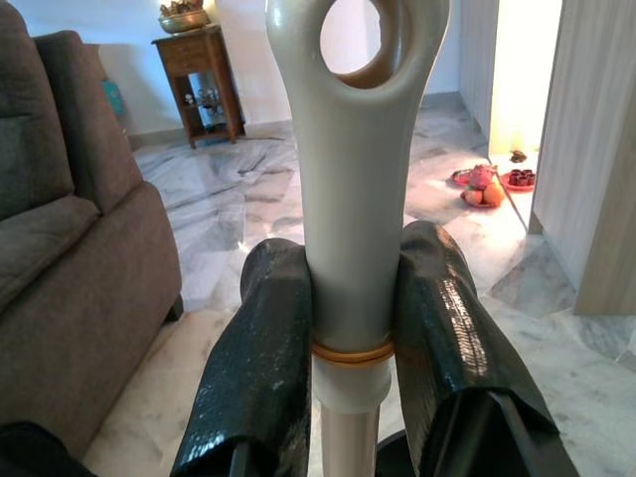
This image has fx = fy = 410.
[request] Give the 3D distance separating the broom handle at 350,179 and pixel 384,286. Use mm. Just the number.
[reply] 26
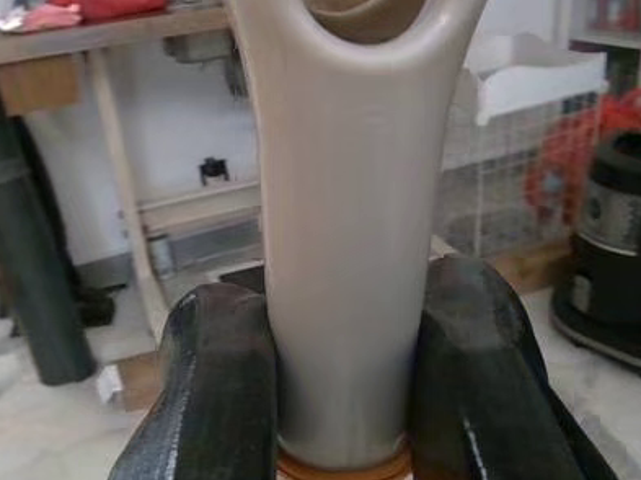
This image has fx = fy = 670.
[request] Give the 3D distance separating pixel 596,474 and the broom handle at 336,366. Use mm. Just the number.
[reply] 31
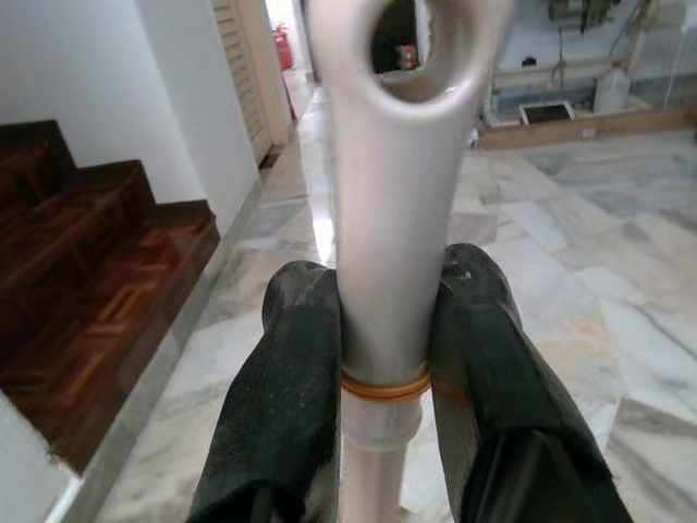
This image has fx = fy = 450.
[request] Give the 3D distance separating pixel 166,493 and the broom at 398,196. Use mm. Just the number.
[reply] 998
